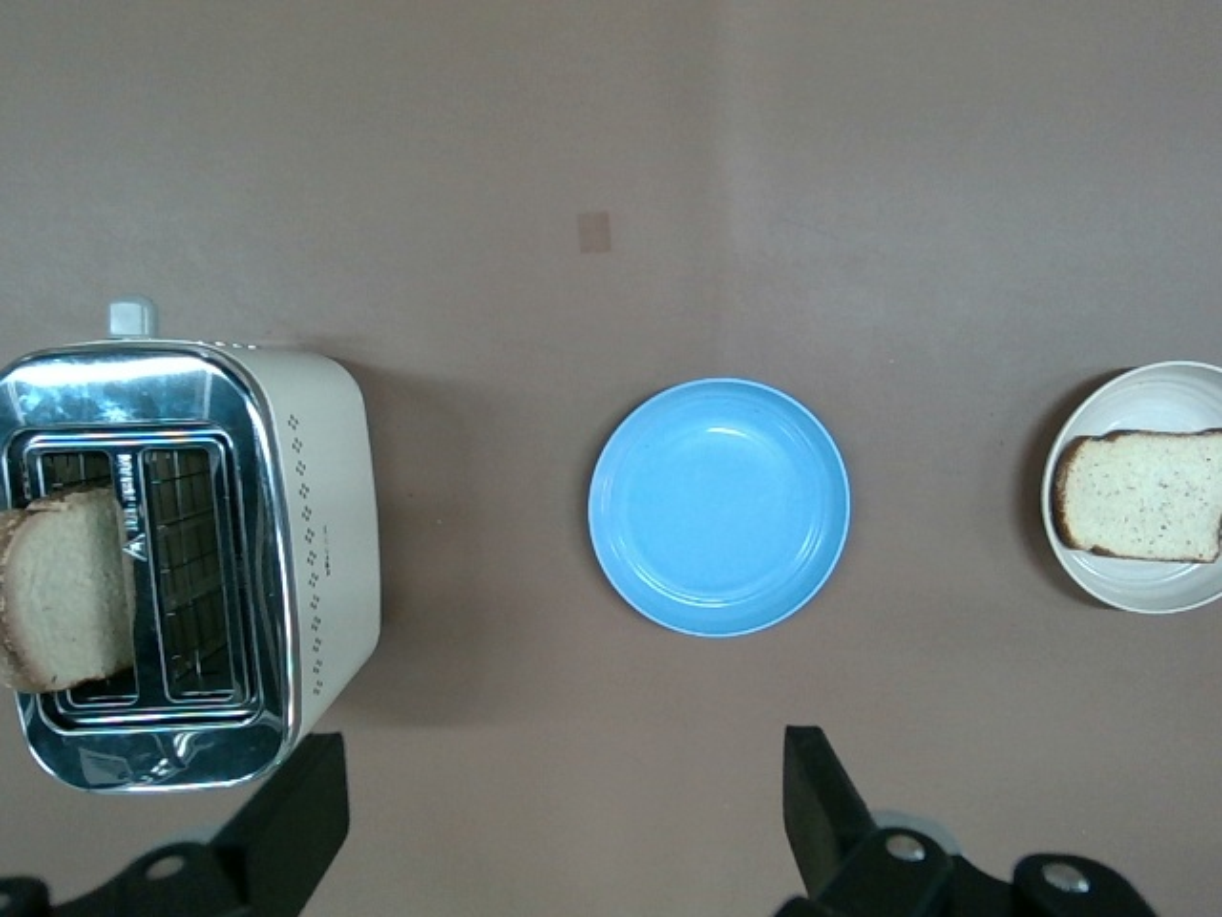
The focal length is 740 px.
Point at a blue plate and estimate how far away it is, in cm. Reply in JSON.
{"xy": [718, 491], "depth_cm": 57.3}
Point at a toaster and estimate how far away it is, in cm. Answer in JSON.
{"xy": [231, 447], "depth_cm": 38.7}
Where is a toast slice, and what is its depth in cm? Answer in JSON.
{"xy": [1135, 491], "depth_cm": 57.2}
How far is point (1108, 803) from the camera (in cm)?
62.3
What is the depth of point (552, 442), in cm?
57.1
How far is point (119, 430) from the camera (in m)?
0.381
